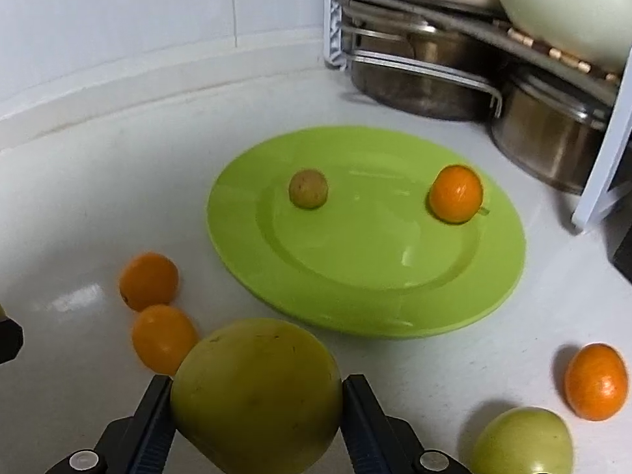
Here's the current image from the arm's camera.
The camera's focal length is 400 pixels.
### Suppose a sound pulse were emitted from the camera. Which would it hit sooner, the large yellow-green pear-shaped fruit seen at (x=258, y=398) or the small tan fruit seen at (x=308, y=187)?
the large yellow-green pear-shaped fruit

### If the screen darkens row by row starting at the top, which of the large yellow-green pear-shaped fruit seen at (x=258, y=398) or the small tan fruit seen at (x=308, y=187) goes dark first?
the small tan fruit

